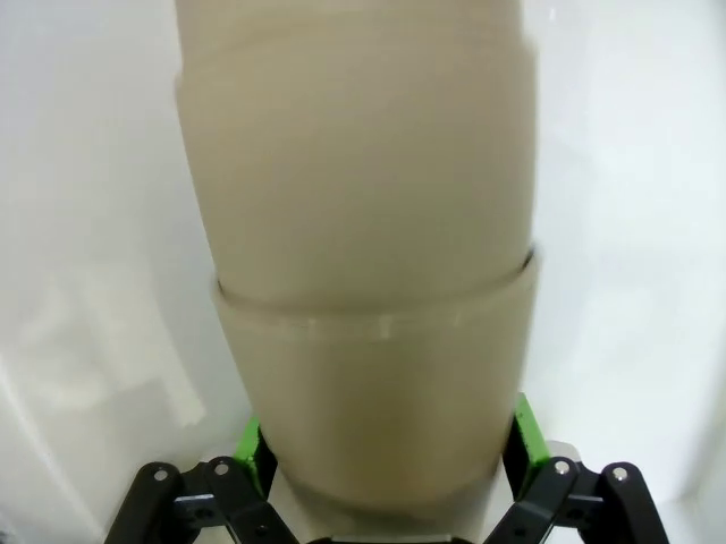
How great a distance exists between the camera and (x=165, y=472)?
8.6cm

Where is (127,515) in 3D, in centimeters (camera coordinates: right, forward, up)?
(-5.2, 7.0, -5.1)

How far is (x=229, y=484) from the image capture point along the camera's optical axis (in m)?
0.09

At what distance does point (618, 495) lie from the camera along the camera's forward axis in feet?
0.24

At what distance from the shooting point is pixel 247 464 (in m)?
0.10

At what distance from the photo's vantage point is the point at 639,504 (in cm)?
6.8

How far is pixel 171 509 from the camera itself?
8.0cm

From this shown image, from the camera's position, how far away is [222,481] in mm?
87

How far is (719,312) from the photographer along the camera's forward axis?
14.5 centimetres

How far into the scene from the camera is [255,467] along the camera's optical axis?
3.88 inches
